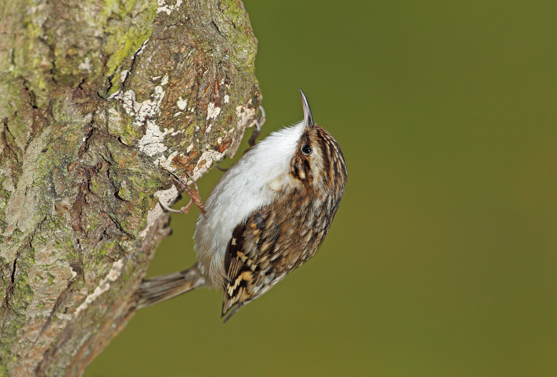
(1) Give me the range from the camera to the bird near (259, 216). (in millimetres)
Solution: It's roughly 170 mm from the lens.
